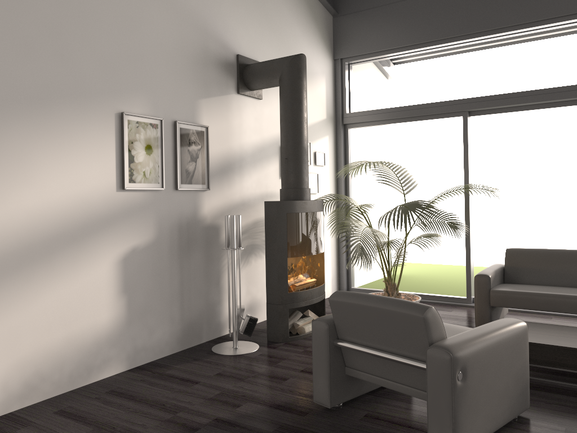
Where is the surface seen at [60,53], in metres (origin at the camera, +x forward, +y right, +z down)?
(3.33, -1.52, -0.96)

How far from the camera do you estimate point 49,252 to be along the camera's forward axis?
3238mm

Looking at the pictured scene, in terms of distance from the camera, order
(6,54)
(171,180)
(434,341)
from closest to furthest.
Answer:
1. (434,341)
2. (6,54)
3. (171,180)

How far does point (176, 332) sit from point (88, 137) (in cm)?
174

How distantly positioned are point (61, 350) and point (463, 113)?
15.4 feet

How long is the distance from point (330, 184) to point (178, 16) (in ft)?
9.75

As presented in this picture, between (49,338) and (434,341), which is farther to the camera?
(49,338)

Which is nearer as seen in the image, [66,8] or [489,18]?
[66,8]

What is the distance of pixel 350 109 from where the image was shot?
6.61 metres

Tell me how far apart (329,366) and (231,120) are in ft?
8.76

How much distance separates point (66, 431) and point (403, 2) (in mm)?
5541

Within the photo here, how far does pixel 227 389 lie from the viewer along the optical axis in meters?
3.31

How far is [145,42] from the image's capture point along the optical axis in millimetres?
3929

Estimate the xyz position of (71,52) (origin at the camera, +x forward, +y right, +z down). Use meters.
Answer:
(3.40, -1.47, -0.98)

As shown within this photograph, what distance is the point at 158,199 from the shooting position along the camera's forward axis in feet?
13.2

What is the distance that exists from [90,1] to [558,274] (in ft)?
15.2

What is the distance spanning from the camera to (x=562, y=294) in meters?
4.14

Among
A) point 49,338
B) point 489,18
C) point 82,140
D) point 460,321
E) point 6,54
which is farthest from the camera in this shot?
point 489,18

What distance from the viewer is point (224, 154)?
15.4 ft

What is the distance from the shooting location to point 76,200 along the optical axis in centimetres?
341

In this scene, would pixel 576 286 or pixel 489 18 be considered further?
pixel 489 18

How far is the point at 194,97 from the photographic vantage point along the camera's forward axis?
4.38 metres

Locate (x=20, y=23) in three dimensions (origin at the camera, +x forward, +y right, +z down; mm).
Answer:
(3108, -1668, -1077)
